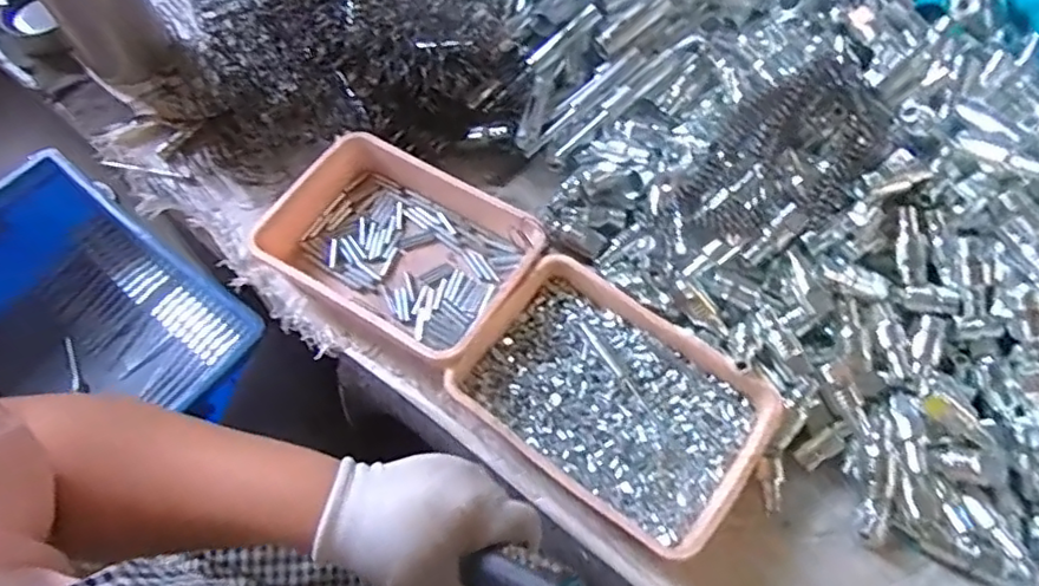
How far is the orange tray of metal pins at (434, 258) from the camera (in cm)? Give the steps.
Endpoints: (297, 179), (502, 301)
Real size ≈ 18.9 cm
Size in pixels = √((502 − 297)² + (301 − 179)²) = 239 px
Focal length ≈ 680 px
Depth = focal length × real size ÷ size in pixels = 680 × 18.9 ÷ 239 = 53.8 cm
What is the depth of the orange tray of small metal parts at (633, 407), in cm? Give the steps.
Endpoints: (491, 315), (742, 491)
Real size ≈ 21.4 cm
Size in pixels = √((742 − 491)² + (491 − 315)²) = 307 px
Depth = focal length × real size ÷ size in pixels = 680 × 21.4 ÷ 307 = 47.4 cm
